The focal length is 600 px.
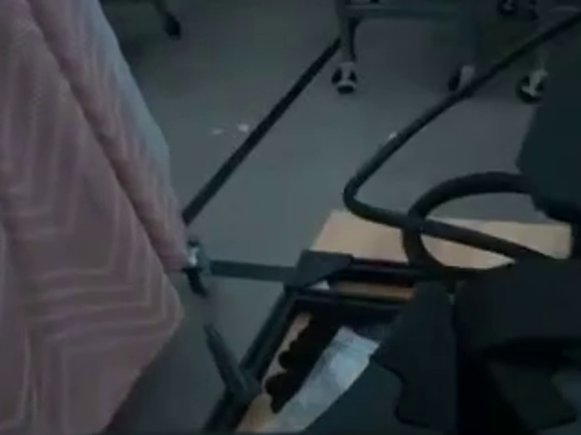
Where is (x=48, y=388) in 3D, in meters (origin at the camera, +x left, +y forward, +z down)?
(0.429, 1.184, 0.311)

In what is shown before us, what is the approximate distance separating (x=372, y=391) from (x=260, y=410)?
0.503 m

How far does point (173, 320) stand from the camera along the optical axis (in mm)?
1381

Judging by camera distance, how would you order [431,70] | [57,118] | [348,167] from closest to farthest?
[57,118], [348,167], [431,70]

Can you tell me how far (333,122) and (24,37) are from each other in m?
1.711

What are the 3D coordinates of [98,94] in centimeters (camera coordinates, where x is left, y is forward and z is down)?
(34.9, 119.0, -23.1)

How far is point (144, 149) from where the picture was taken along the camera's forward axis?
132.3cm

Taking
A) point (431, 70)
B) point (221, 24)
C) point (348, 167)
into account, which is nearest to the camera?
point (348, 167)

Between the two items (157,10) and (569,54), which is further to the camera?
(157,10)

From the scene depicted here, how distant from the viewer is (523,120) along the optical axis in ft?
7.683

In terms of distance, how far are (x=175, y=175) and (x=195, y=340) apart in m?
1.041

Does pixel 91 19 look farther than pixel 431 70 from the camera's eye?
No

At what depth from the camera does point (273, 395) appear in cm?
54.9

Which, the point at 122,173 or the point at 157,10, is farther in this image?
the point at 157,10

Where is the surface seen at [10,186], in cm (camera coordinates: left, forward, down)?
(45.5, 108.7, -5.3)

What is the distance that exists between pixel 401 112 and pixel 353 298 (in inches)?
83.19

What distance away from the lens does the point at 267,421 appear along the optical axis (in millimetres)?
532

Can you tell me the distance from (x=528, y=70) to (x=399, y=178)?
978mm

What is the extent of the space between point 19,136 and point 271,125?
5.616 ft

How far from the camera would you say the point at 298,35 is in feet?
12.142

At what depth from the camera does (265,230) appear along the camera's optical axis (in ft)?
6.836

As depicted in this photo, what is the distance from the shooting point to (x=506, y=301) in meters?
0.086

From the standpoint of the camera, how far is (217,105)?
302.8 centimetres
